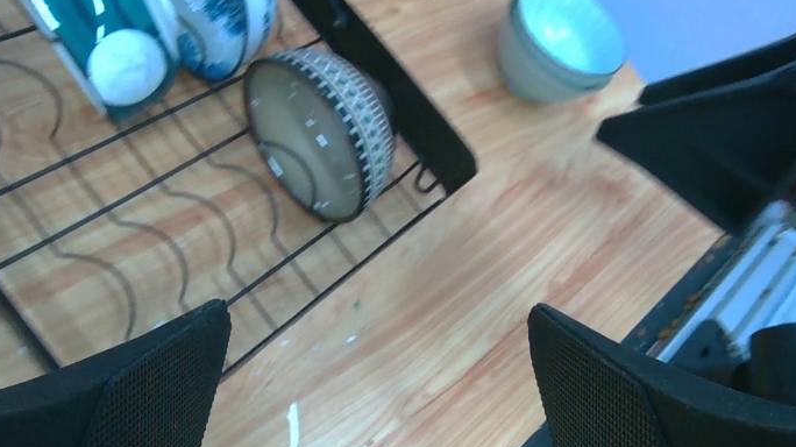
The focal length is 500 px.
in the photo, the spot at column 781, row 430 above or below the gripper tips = below
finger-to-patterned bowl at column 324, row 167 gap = 21.1cm
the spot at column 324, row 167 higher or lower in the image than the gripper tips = higher
